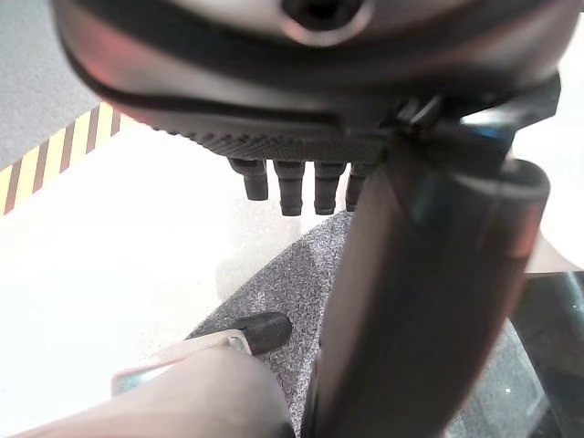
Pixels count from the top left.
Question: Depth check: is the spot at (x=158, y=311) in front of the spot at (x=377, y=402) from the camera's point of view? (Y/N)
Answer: N

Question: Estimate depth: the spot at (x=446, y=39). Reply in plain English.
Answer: It's roughly 5.4 cm from the lens.

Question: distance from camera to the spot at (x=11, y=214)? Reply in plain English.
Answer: 56.5 cm from the camera.

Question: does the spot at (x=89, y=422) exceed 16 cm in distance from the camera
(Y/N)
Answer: N

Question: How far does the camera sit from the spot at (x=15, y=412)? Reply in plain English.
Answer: Roughly 47.6 cm from the viewpoint.

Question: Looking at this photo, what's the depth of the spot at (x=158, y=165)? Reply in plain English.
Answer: Looks like 62.0 cm.

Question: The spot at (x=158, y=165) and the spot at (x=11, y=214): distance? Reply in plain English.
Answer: About 30.6 cm, straight-line.

